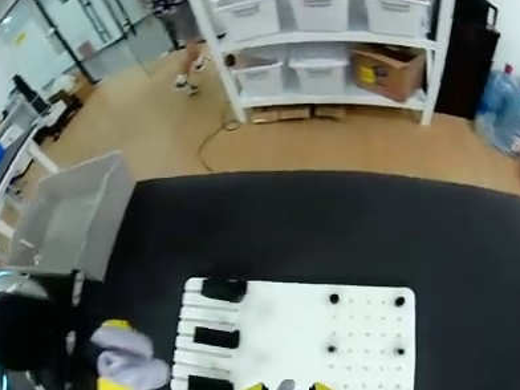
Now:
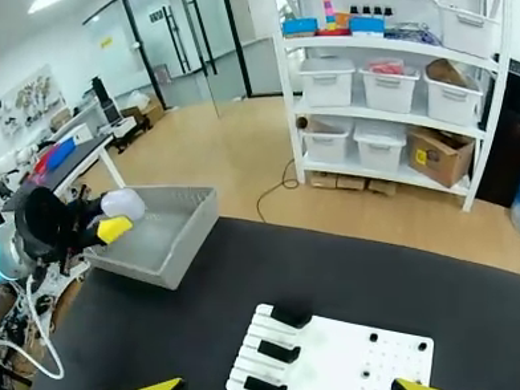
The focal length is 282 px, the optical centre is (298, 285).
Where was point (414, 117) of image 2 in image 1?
[353, 34]
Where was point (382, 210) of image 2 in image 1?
[333, 135]
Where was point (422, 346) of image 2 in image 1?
[399, 301]
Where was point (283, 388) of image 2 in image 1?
[230, 383]
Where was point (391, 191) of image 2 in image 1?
[341, 114]
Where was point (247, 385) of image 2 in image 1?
[191, 385]
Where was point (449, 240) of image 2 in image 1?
[410, 157]
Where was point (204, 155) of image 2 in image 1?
[138, 118]
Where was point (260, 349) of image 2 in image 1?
[196, 337]
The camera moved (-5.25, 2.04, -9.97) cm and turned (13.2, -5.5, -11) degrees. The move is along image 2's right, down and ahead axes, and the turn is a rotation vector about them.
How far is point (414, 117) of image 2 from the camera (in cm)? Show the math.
Same point in image 1: (353, 34)
Lens distortion: too large to triangulate
Depth by eye ≈ 118.0 cm
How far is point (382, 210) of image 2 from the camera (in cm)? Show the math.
Same point in image 1: (333, 135)
Lens distortion: too large to triangulate
Depth by eye ≈ 161.0 cm
